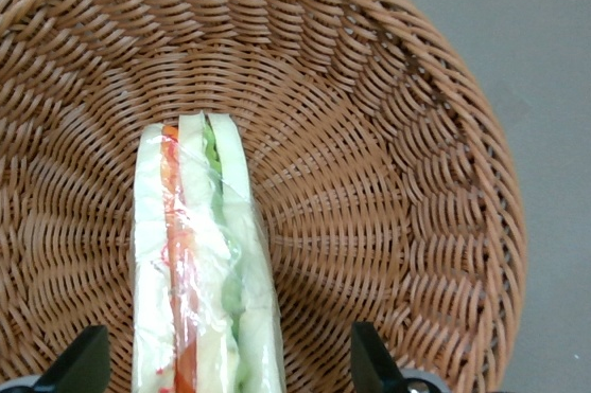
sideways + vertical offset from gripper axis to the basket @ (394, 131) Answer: 8.2 cm right, 6.8 cm up
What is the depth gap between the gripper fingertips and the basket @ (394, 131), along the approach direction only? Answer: 5.9 cm
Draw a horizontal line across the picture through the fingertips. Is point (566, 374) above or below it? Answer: below
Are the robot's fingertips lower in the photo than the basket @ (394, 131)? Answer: yes
